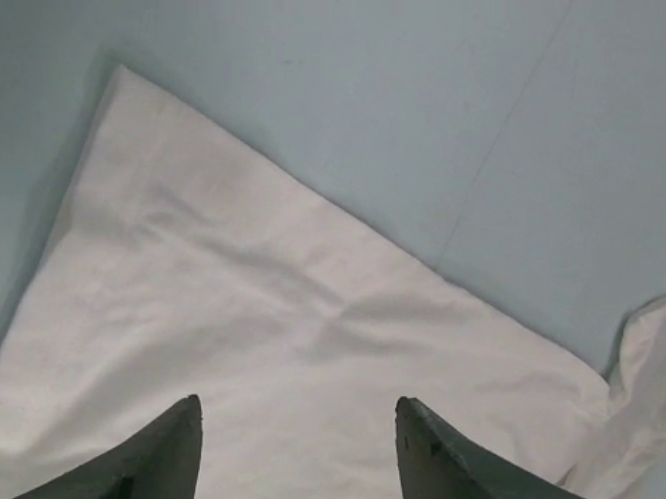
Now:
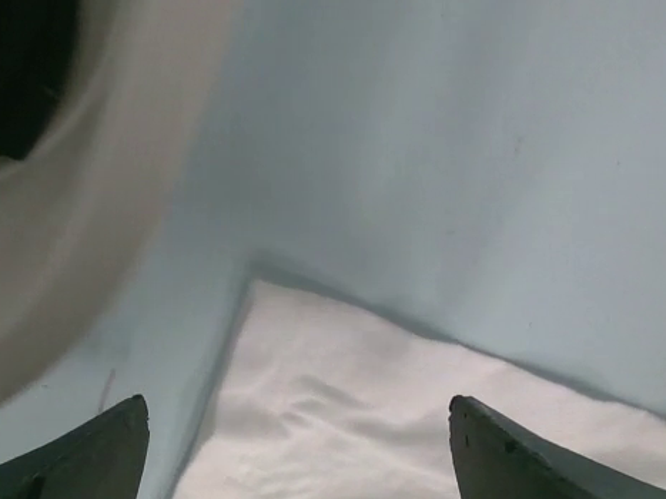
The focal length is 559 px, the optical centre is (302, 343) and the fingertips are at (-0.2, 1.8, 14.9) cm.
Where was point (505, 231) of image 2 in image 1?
[326, 72]
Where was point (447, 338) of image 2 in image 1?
[279, 166]
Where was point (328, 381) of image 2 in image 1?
[180, 194]
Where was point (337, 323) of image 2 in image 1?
[192, 131]
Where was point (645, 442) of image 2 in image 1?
[421, 287]
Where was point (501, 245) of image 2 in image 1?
[323, 85]
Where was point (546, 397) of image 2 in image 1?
[354, 235]
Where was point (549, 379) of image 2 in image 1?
[356, 217]
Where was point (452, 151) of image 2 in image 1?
out of view
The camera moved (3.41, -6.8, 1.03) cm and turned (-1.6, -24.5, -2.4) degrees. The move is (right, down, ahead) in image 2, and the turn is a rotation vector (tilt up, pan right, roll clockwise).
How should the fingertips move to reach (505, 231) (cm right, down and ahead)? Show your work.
In image 1: (326, 72)
Lens distortion: small
Without the rotation = (326, 72) rotated by (1.6, 24.5, 2.4) degrees = (603, 23)
Shift in y = 23 - 231 = -208 px
Pixels from centre = 23 - 343 = -320 px
Depth = (focal length * move down - pixels from centre * move ahead) / shift = (559 * (-6.8) - (-320) * 1.03) / (-208) = (-3801.2 - (-329.6)) / (-208) = -3471.6 / (-208) = 16.7 cm
Right of the camera = (x - centre x) * depth / focal length = (505 - 302) * 16.7 / 559 = 6.1 cm
Down from the camera = (y - centre y) * depth / focal length = (231 - 343) * 16.7 / 559 = -3.3 cm
From the fingertips = (right, down, depth) - fingertips = (6.1, -3.3, 16.7) - (-0.2, 1.8, 14.9) = (6.3, -5.1, 1.8) cm
Between the fingers? no
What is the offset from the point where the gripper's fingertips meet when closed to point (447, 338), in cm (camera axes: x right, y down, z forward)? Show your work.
In image 1: (279, 166)
Lens distortion: small
Without the rotation = (279, 166) rotated by (1.6, 24.5, 2.4) degrees = (539, 138)
Shift in y = 138 - 338 = -200 px
Pixels from centre = 138 - 343 = -205 px
Depth = (focal length * move down - pixels from centre * move ahead) / shift = (559 * (-6.8) - (-205) * 1.03) / (-200) = (-3801.2 - (-211.15)) / (-200) = -3590.05 / (-200) = 18.0 cm
Right of the camera = (x - centre x) * depth / focal length = (447 - 302) * 18.0 / 559 = 4.7 cm
Down from the camera = (y - centre y) * depth / focal length = (338 - 343) * 18.0 / 559 = -0.2 cm
From the fingertips = (right, down, depth) - fingertips = (4.7, -0.2, 18.0) - (-0.2, 1.8, 14.9) = (4.9, -2.0, 3.1) cm
Between the fingers? no
